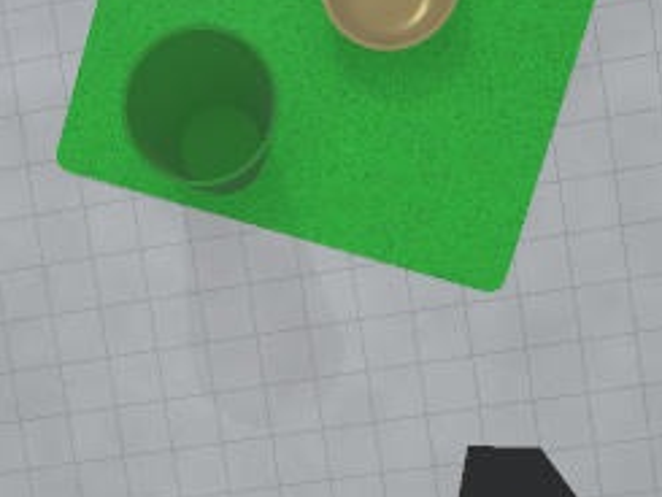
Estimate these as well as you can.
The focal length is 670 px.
Input: The cup located at 201,109 is how far from the camera, in cm? A rough figure will do.
Output: 45 centimetres
Input: Please estimate how far the cup located at 201,109 lies from the spot at pixel 233,279. Report lengths in cm. A rough figure will do.
Output: 11 centimetres
Input: How far apart, point to point, are the spot at pixel 574,239 and the spot at pixel 258,484, in cm? A rough figure will do.
Output: 26 centimetres
Input: Between the spot at pixel 136,90 and the spot at pixel 109,325, which is further from where the shot was taken?
Output: the spot at pixel 109,325
Input: What's the distance from my viewpoint to the spot at pixel 77,117, in cm? A rough figure will do.
Output: 45 centimetres
Input: I'd like the distance from the camera to the spot at pixel 493,244. Report lengths in cm. A rough figure will do.
Output: 45 centimetres
